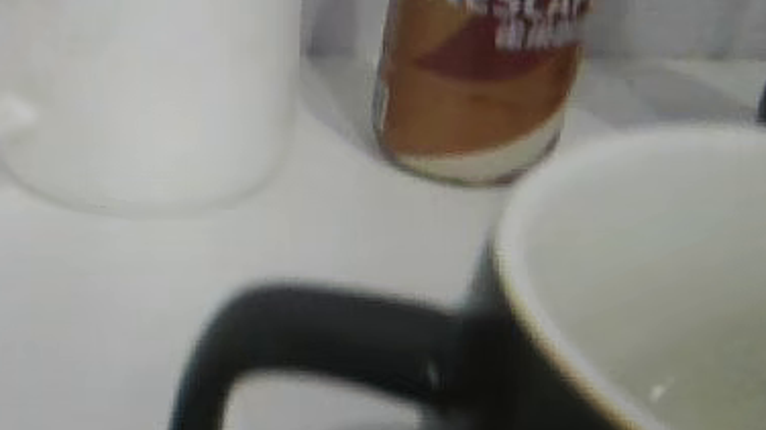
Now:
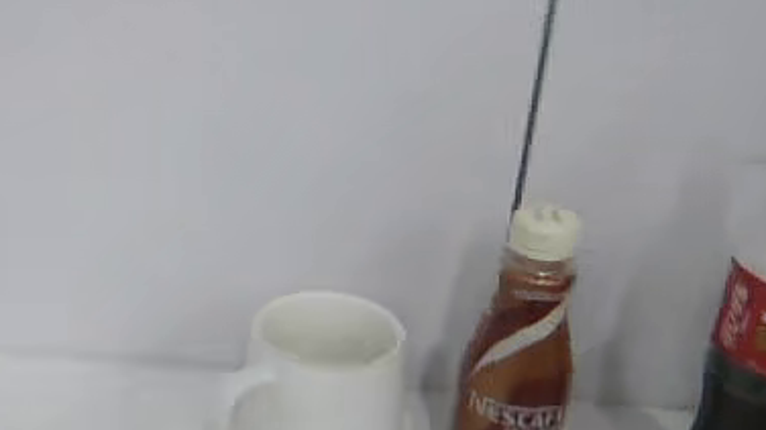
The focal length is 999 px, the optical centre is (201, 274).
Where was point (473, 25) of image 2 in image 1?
out of view
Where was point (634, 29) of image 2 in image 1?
out of view
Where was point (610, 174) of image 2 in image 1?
out of view
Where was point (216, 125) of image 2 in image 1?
out of view
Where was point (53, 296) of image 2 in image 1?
out of view
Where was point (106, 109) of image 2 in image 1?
out of view
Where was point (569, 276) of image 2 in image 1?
out of view
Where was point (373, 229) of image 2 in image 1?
out of view
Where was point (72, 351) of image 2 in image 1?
out of view
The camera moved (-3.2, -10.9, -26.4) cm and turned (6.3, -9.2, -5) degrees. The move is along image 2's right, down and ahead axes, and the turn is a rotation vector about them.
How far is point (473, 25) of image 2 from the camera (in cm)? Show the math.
In image 1: out of view, so can't triangulate
Depth by eye ≈ 53.9 cm
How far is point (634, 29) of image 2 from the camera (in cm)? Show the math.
In image 1: out of view, so can't triangulate
Depth by eye ≈ 53.2 cm
